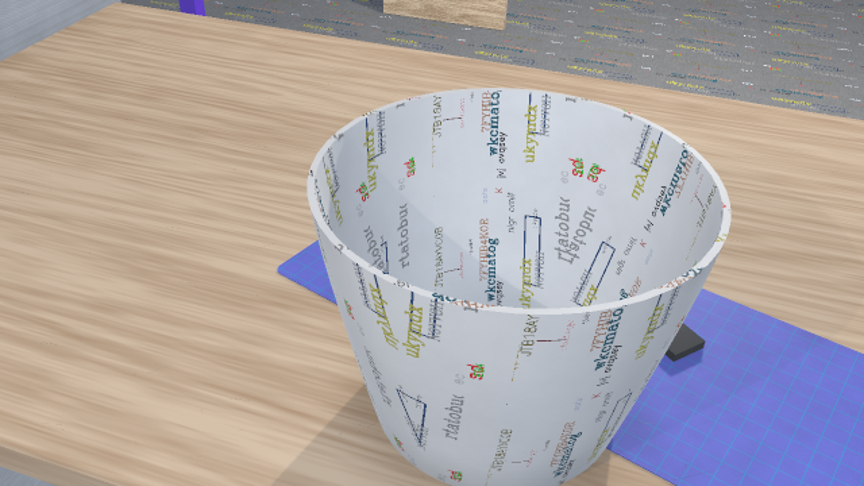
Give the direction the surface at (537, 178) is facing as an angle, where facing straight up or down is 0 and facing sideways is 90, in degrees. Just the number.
79

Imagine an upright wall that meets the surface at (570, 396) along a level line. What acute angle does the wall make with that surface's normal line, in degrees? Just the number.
79

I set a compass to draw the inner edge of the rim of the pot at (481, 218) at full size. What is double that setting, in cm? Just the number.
24

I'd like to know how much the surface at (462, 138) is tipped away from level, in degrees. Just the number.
80

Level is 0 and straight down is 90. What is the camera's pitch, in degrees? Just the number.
36

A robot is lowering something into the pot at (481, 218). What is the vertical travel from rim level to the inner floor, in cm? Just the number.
18

